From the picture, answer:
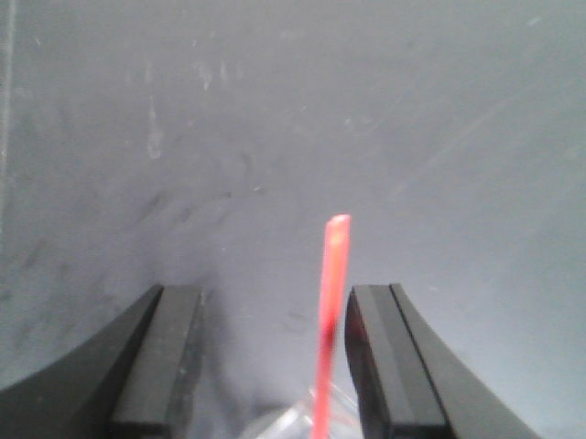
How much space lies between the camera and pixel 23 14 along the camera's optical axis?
0.814 ft

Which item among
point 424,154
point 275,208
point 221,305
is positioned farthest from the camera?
point 424,154

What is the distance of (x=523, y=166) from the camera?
10.09 inches

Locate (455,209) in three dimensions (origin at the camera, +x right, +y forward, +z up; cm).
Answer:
(9.2, 24.0, -0.5)

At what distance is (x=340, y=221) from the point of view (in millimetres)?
228

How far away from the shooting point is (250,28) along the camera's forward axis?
268 millimetres

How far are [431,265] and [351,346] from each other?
0.438ft

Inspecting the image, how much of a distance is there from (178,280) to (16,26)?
0.166 m

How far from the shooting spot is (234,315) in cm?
20.3

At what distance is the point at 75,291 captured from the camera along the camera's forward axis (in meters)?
0.197

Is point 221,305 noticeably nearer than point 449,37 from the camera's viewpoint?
Yes

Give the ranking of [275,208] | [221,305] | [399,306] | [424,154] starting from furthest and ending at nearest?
[424,154] > [275,208] > [221,305] > [399,306]

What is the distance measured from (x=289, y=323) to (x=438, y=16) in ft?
0.716

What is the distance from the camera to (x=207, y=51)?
0.844 ft

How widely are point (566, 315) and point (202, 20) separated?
0.823 feet

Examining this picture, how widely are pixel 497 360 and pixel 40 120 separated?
0.248 m

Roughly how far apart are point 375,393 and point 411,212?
16.6 centimetres

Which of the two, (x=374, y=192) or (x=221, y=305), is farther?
(x=374, y=192)

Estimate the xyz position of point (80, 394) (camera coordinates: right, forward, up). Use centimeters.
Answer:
(-2.9, 6.5, -2.8)

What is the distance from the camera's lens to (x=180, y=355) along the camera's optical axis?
8.1 centimetres

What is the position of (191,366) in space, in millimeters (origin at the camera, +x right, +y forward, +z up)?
(-18, 90, -33)

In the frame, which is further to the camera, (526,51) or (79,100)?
(526,51)

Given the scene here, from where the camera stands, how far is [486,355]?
0.213 m
